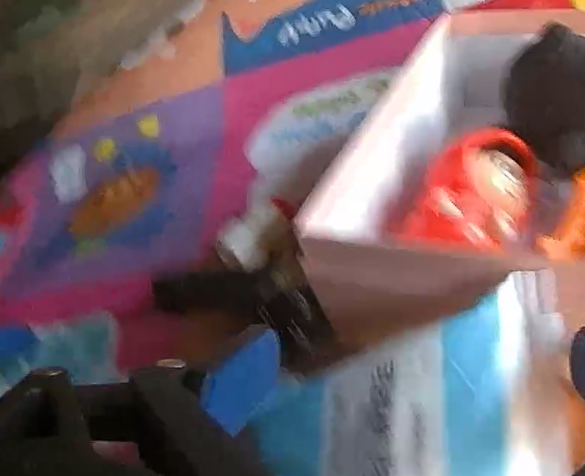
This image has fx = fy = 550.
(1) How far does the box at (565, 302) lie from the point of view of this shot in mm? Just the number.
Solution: 148
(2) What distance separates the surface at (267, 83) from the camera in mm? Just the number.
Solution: 437
